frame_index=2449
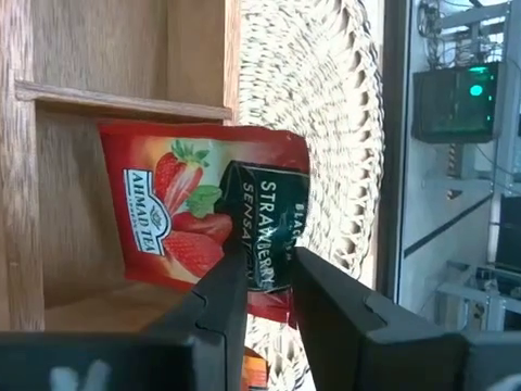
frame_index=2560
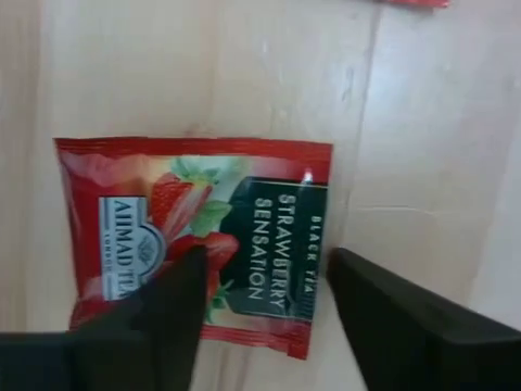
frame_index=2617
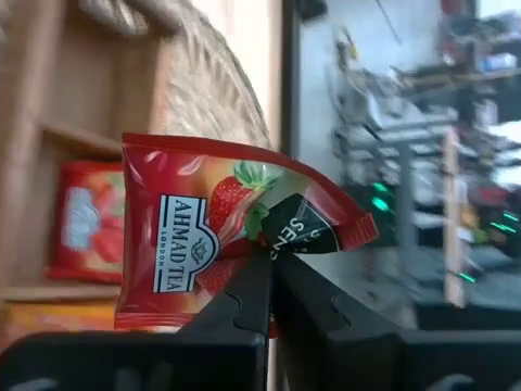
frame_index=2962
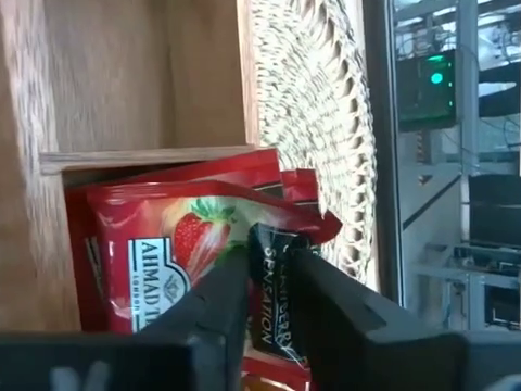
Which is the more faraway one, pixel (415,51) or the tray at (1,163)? I'd go with pixel (415,51).
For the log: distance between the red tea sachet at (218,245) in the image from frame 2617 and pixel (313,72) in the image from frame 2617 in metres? It comes to 2.72 m.
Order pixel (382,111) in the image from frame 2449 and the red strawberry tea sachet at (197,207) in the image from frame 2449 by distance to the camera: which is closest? I'd say the red strawberry tea sachet at (197,207) in the image from frame 2449.
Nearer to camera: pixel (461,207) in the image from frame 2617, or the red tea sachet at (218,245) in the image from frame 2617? That's the red tea sachet at (218,245) in the image from frame 2617.
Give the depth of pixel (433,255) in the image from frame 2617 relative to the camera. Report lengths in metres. 2.60 m, roughly.
